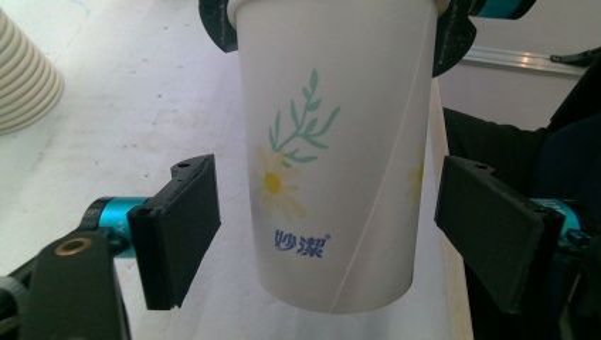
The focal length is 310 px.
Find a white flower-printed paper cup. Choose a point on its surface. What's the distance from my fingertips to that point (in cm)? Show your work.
Where the fingertips would meet: pixel (326, 190), depth: about 11.4 cm
White flower-printed paper cup: pixel (333, 155), depth: about 6.6 cm
Ahead = object depth - fingertip depth = 6.6 - 11.4 = -4.8 cm
Right of the fingertips: about -0.3 cm
Down from the fingertips: about -1.1 cm
Distance = sqrt(ahead^2 + right^2 + down^2) = sqrt((-4.8)^2 + (-0.3)^2 + (-1.1)^2) = 4.9 cm
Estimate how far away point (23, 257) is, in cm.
17.3
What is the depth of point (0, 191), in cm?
19.4
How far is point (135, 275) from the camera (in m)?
0.167
